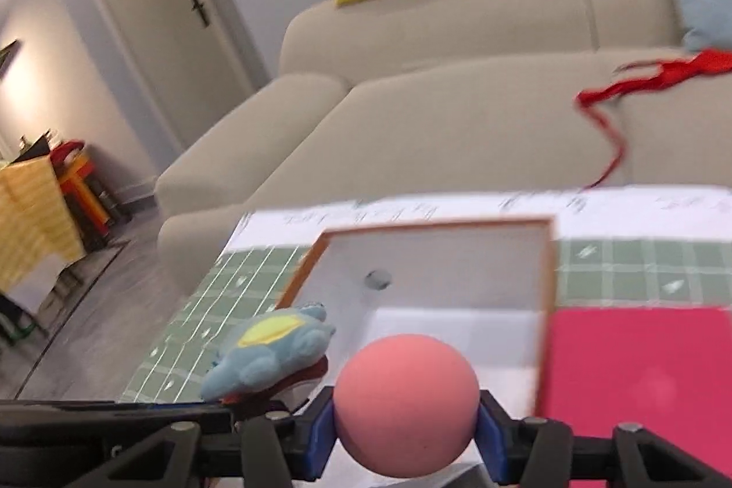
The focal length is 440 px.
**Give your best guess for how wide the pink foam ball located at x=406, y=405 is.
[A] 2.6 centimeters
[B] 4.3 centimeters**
[B] 4.3 centimeters

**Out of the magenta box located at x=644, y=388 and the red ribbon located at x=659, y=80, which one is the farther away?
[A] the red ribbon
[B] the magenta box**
[A] the red ribbon

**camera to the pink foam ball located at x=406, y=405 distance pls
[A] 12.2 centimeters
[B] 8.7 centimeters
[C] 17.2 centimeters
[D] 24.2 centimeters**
[A] 12.2 centimeters

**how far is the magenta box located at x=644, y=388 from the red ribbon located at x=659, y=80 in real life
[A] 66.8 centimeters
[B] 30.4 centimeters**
[A] 66.8 centimeters

